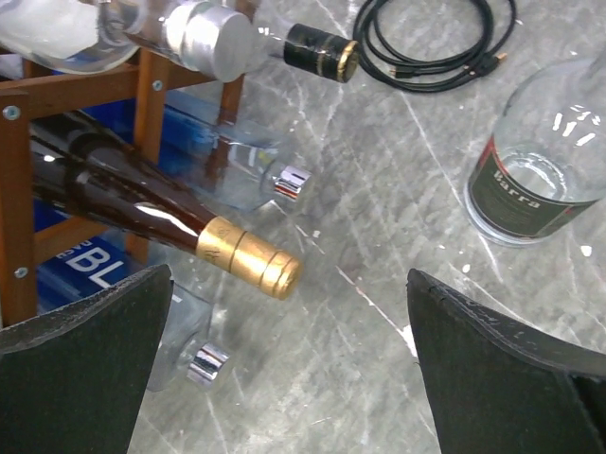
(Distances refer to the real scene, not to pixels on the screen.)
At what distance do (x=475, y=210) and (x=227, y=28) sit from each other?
0.846 ft

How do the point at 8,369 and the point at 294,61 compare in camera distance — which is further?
the point at 294,61

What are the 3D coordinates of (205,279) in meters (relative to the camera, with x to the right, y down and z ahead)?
(-0.095, 0.052, 0.403)

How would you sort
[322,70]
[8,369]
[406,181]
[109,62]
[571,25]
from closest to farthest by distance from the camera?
1. [8,369]
2. [109,62]
3. [322,70]
4. [406,181]
5. [571,25]

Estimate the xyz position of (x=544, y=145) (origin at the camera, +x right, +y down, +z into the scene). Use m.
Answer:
(0.149, -0.050, 0.249)

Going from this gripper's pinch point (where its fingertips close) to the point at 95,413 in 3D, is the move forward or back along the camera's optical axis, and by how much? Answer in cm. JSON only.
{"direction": "back", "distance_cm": 5.3}

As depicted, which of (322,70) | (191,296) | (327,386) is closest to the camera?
(322,70)

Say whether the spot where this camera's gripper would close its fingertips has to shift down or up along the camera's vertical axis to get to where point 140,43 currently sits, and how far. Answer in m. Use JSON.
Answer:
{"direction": "up", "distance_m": 0.116}

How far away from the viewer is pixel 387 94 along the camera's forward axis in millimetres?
443

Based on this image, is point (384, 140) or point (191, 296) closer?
point (191, 296)

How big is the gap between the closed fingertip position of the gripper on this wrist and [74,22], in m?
0.186

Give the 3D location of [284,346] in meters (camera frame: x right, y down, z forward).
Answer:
(-0.017, 0.109, 0.371)

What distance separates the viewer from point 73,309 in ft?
0.326

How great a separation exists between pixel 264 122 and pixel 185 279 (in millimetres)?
189

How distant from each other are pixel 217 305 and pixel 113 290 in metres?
0.286

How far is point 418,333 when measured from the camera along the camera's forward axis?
0.135m

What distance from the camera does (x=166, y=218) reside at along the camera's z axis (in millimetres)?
262

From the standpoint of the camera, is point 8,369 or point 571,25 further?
point 571,25

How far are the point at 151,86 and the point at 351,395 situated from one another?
29.3 cm

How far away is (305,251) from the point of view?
1.306ft

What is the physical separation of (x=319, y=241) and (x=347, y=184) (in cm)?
6.5

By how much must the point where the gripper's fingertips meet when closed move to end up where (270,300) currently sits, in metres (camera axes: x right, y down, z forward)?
(-0.025, 0.051, 0.238)

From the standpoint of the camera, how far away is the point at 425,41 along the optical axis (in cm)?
45.8

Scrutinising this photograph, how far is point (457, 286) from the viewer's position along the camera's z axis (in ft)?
1.205

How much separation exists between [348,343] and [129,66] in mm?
281

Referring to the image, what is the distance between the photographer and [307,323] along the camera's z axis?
14.78 inches

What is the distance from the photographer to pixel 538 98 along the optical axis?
0.250 m
